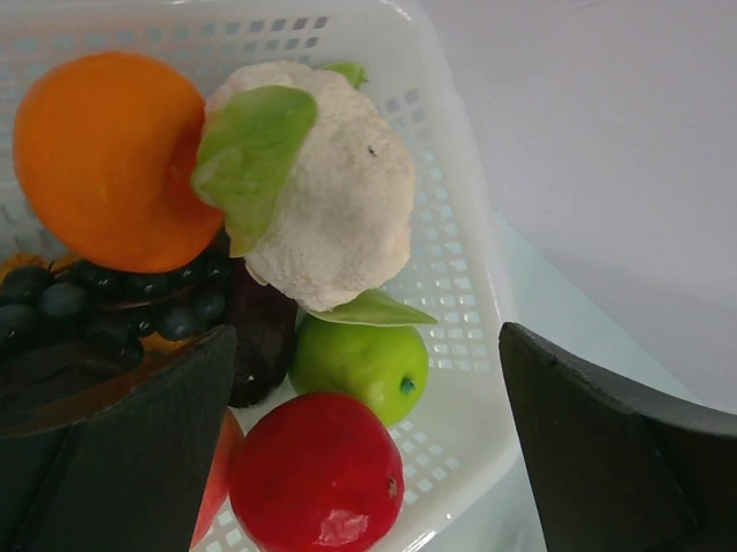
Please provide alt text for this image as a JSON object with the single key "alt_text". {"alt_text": "A white plastic basket of colourful fruit and vegetables viewed from above, with two dark gripper fingers in front."}
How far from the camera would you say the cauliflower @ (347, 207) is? 175 millimetres
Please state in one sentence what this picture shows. The picture shows a white perforated plastic basket holding assorted fruit and vegetables, including a cauliflower and round orange, green and red produce, with dark gripper fingers in the foreground.
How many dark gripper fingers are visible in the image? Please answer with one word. Two
